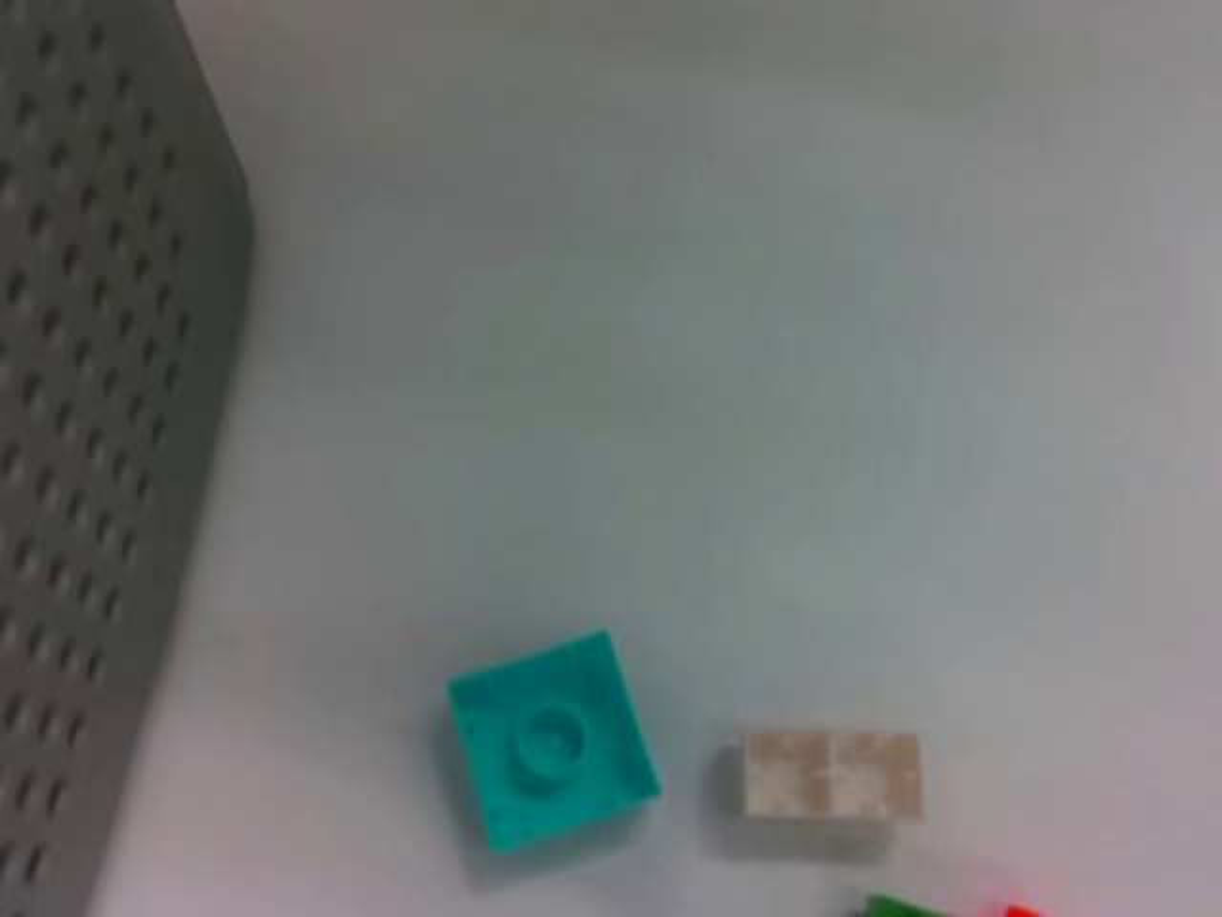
Query: In a swap of the teal block near (558, 753) and the beige block near (804, 774), is the beige block near (804, 774)'s trip across the image toward the right or left?
Result: Left
Query: If you listed the objects in the order a Hebrew reader scans a line, which comes last, the teal block near (558, 753) or the beige block near (804, 774)?
Result: The teal block
